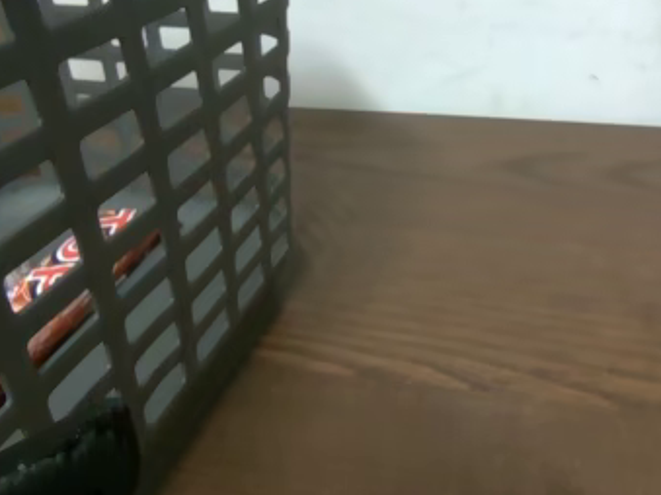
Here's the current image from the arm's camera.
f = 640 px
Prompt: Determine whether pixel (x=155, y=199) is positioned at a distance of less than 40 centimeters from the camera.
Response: yes

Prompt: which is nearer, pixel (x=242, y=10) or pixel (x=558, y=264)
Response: pixel (x=242, y=10)

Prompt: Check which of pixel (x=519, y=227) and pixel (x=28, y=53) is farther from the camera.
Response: pixel (x=519, y=227)

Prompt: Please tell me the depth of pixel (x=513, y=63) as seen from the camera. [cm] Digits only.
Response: 56.2

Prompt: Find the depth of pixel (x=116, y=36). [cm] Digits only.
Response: 20.0

